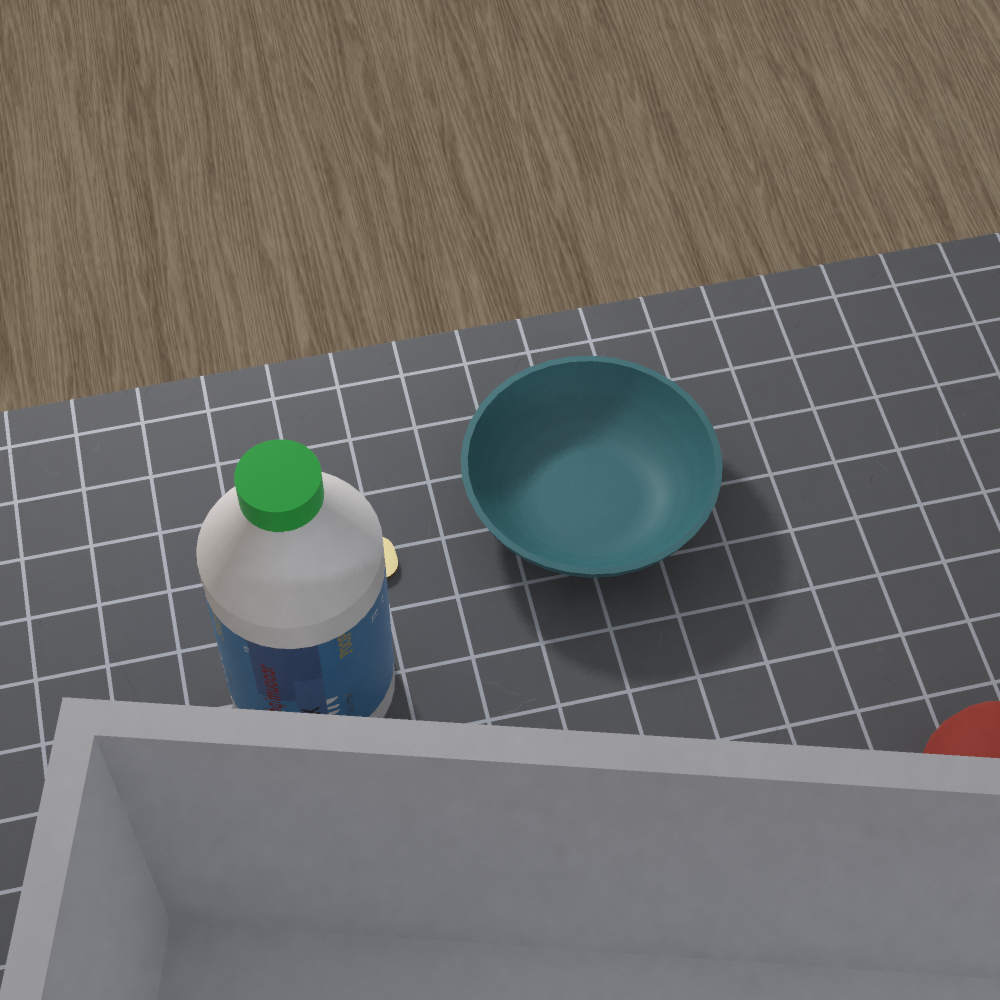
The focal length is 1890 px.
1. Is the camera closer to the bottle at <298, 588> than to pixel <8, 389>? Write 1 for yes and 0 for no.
1
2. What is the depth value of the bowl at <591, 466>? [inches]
32.9
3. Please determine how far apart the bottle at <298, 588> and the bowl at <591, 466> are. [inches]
8.2
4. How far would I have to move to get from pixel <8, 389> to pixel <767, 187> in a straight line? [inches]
32.7
